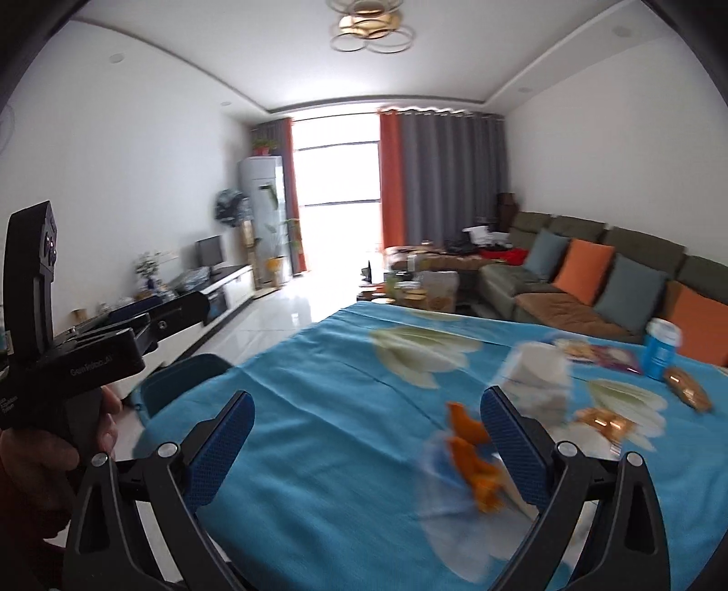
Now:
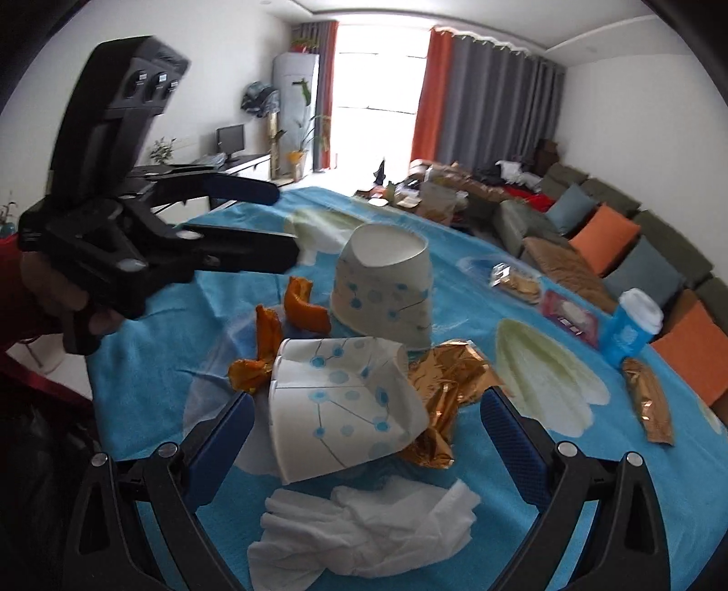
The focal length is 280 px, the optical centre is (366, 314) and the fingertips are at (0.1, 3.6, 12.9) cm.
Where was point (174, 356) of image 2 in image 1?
[379, 511]
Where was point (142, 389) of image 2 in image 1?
[366, 557]
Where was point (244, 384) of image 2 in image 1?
[490, 503]
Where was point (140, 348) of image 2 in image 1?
[325, 516]
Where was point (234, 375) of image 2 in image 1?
[483, 500]
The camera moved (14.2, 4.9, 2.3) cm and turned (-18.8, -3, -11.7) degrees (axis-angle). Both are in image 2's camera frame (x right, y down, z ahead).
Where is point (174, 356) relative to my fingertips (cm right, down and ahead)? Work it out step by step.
Match in image 1: (379, 511)
Lens distortion: too large to triangulate
Estimated depth ≈ 17.5 cm
Right of the camera ≈ -14.6 cm
Down from the camera ≈ 3.2 cm
Offset = (right, down, depth) - fingertips = (-14.6, 3.2, 17.5) - (0.1, 3.6, 12.9) = (-14.7, -0.4, 4.6) cm
Between the fingers? no
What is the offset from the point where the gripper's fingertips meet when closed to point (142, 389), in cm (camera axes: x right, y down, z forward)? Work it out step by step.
Match in image 1: (366, 557)
Lens distortion: too large to triangulate
Estimated depth ≈ 14.7 cm
Right of the camera ≈ -16.1 cm
Down from the camera ≈ 5.4 cm
Offset = (right, down, depth) - fingertips = (-16.1, 5.4, 14.7) - (0.1, 3.6, 12.9) = (-16.2, 1.8, 1.8) cm
Between the fingers? no
